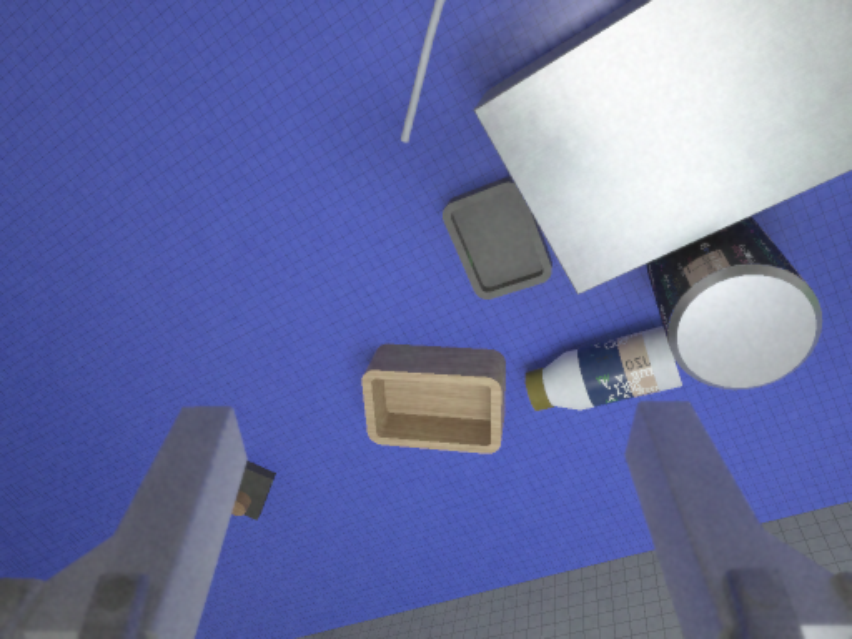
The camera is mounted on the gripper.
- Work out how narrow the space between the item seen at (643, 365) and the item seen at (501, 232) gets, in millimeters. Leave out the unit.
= 56
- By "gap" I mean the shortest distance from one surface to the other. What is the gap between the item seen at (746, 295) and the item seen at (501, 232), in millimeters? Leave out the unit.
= 62
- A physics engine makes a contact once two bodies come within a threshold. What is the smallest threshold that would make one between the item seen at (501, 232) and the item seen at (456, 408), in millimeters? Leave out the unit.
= 49
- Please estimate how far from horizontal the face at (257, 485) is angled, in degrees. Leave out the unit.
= 1
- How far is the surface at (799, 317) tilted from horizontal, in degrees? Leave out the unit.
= 0
